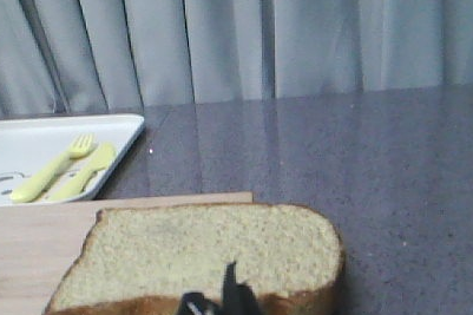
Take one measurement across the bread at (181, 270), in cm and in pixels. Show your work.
Actual size ≈ 14.0 cm
Edge pixels: (62, 279), (343, 258)
Size in the image = √((343 - 62)² + (279 - 258)²) = 282 px
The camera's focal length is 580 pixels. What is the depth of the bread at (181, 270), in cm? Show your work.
Depth = focal length × actual size / size in the image = 580 × 14.0 / 282 = 28.8 cm
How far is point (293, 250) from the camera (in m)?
0.30
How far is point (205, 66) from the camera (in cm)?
76.2
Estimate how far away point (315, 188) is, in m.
0.46
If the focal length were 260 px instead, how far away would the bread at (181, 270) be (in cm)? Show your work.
Depth = focal length × actual size / size in the image = 260 × 14.0 / 282 = 12.9 cm
